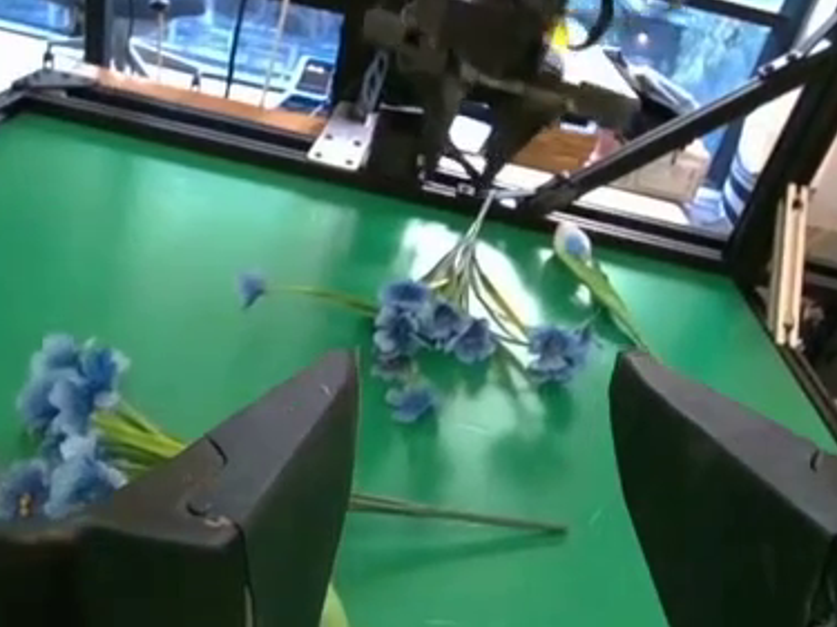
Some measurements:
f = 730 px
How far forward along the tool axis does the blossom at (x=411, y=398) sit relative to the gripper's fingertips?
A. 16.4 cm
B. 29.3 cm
B. 29.3 cm
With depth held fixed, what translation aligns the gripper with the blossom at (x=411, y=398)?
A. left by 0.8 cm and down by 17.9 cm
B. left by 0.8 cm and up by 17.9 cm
A. left by 0.8 cm and down by 17.9 cm
